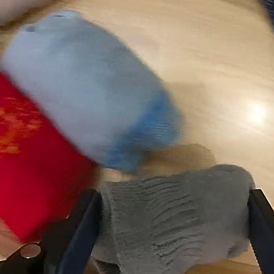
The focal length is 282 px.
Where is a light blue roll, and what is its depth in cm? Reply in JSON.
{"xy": [86, 86], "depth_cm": 11.5}
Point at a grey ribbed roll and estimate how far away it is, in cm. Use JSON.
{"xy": [169, 228], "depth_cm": 9.8}
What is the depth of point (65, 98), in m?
0.12
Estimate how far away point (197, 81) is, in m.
0.16
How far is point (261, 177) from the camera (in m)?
0.17
